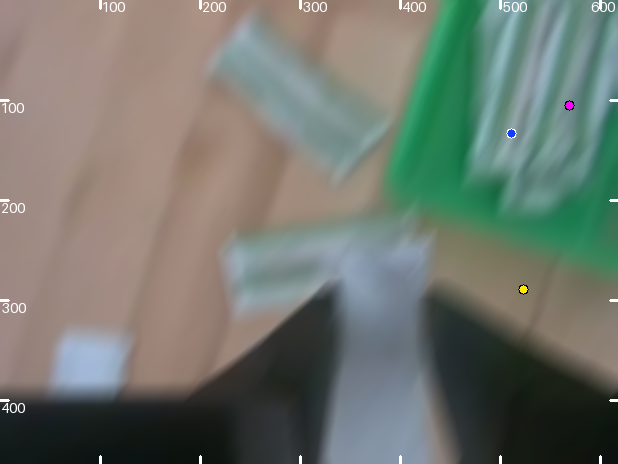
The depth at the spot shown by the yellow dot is 18.7 centimeters.
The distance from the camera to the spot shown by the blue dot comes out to 17.1 centimeters.
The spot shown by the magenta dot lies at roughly 17.3 centimeters from the camera.
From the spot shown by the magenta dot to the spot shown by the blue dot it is 3.0 centimeters.
